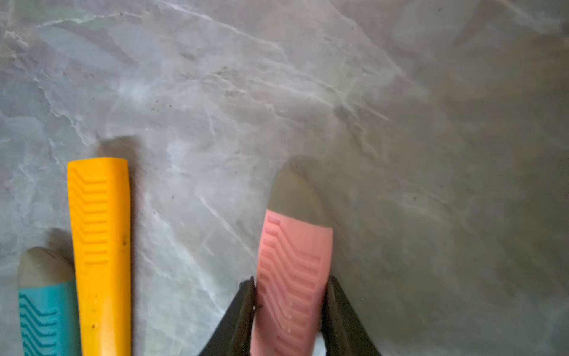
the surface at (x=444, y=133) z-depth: 9.7 centimetres.
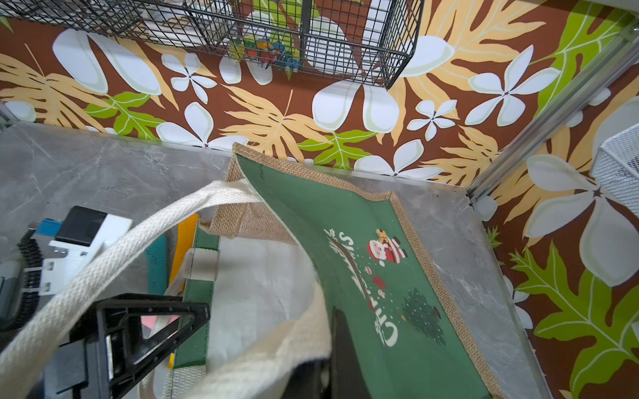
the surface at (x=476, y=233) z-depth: 51.8 centimetres.
